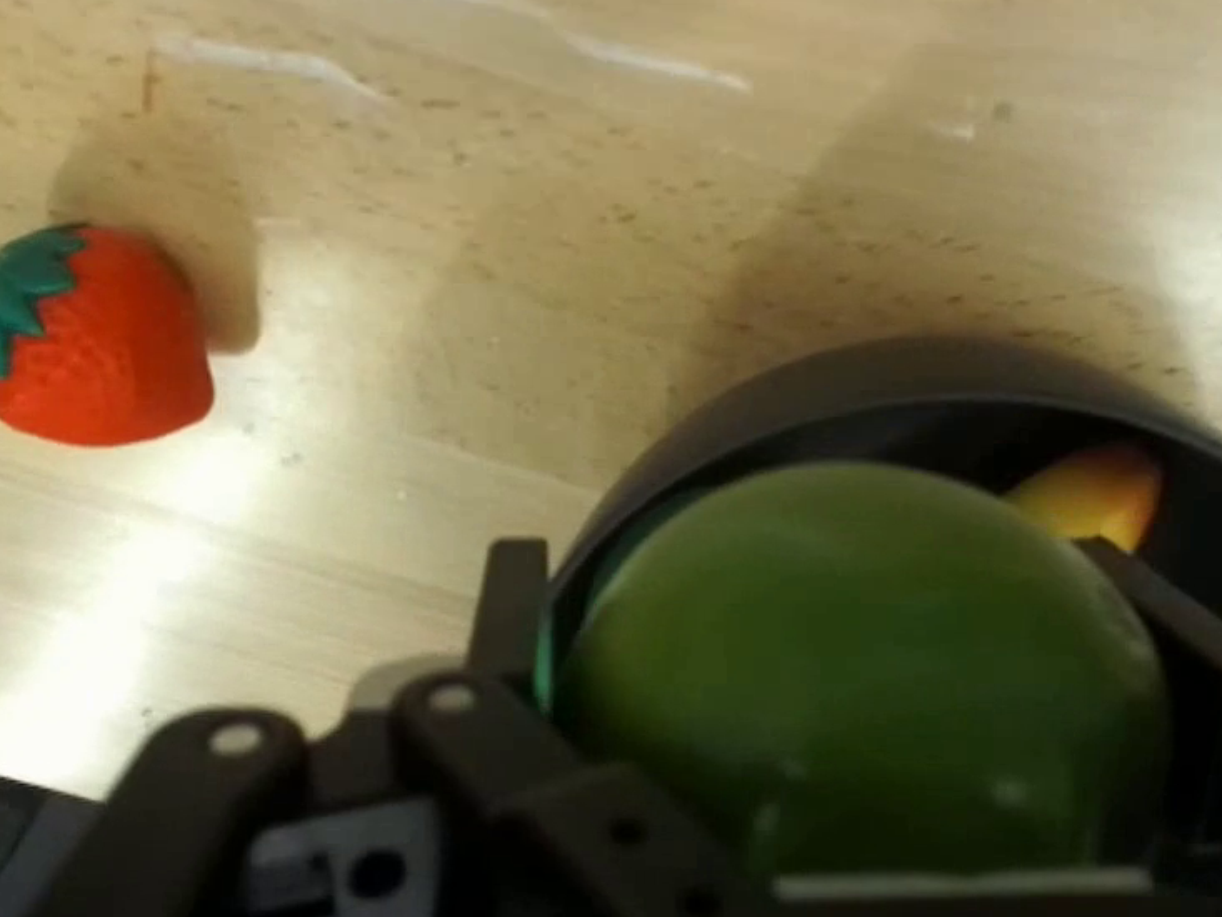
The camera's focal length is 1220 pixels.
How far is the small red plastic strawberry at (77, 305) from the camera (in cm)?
24.3
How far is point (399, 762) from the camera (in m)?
0.116
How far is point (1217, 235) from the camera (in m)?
0.239
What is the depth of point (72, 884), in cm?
9.2
